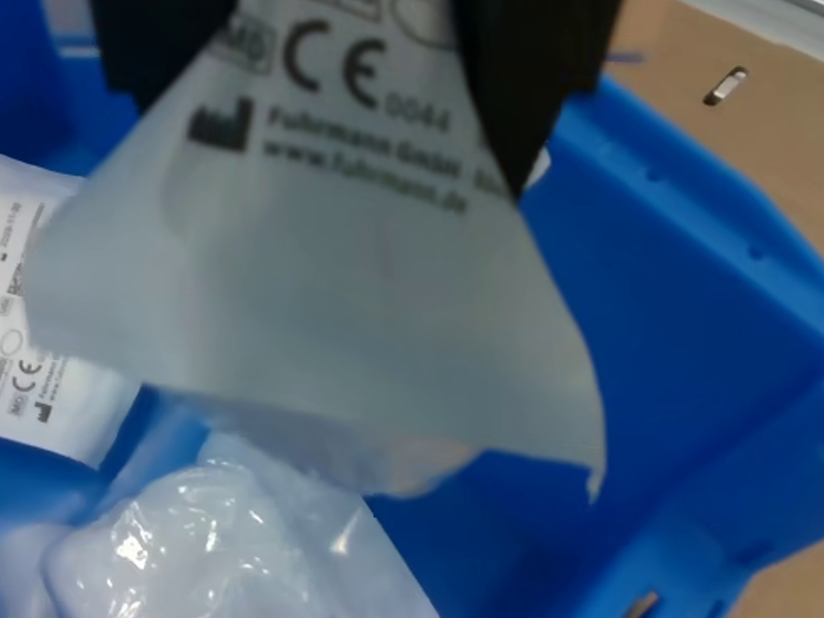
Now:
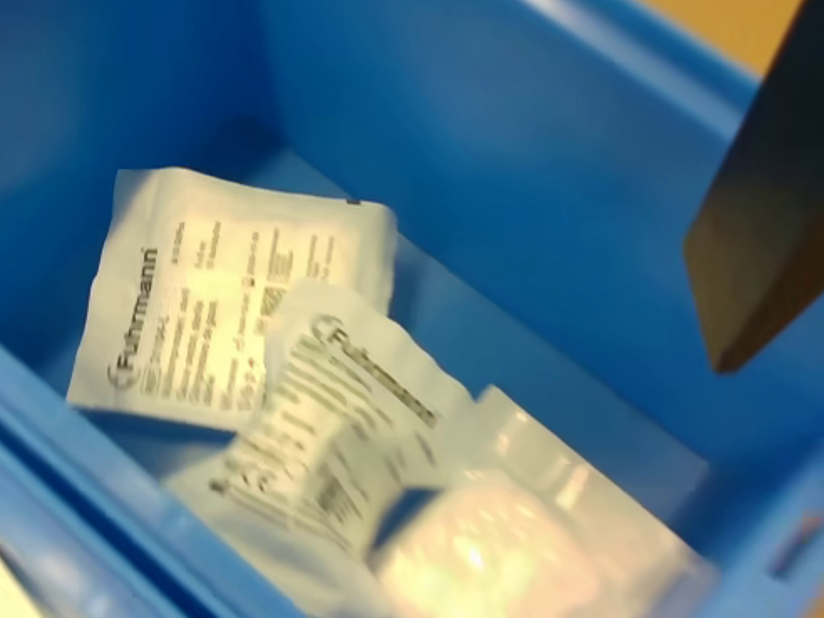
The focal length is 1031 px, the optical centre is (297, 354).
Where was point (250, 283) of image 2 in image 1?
[1, 257]
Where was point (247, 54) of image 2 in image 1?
[39, 15]
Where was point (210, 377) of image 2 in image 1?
out of view
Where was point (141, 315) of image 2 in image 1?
out of view
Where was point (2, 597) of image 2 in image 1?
out of view
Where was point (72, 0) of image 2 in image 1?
out of view
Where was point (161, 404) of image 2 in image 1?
out of view
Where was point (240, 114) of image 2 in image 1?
[30, 88]
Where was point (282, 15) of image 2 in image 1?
out of view
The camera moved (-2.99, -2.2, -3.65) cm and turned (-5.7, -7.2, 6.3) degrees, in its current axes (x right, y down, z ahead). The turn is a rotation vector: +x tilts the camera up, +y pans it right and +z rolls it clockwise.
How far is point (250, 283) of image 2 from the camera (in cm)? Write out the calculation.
Same point in image 1: (1, 257)
Lens distortion: small
Corrected for the turn = (1, 257) rotated by (5.7, 7.2, -6.3) degrees = (120, 182)
Disparity in x = 120 - 250 = -130 px
Pixels from centre = 120 - 297 = -177 px
Depth = (focal length · move right - pixels from centre · move ahead) / disparity = (1031 · (-2.99) - (-177) · (-3.65)) / (-130) = (-3082.69 - 646.05) / (-130) = -3728.74 / (-130) = 28.7 cm
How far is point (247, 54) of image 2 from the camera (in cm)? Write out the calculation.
Same point in image 1: (39, 15)
Lens distortion: small
Corrected for the turn = (39, 15) rotated by (5.7, 7.2, -6.3) degrees = (125, -68)
Disparity in x = 125 - 247 = -122 px
Pixels from centre = 125 - 297 = -172 px
Depth = (focal length · move right - pixels from centre · move ahead) / disparity = (1031 · (-2.99) - (-172) · (-3.65)) / (-122) = (-3082.69 - 627.8) / (-122) = -3710.49 / (-122) = 30.4 cm
